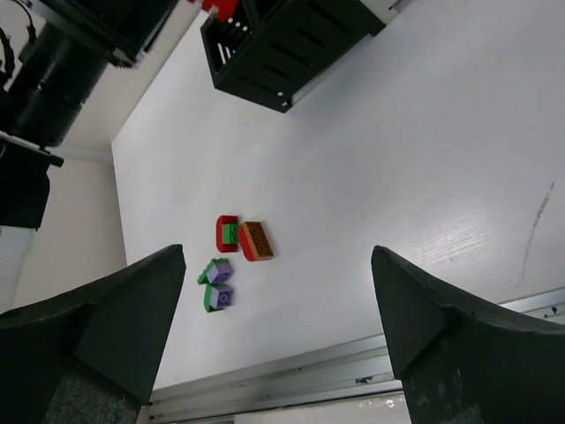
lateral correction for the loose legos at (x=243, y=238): Left
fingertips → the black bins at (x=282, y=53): 34.0 cm
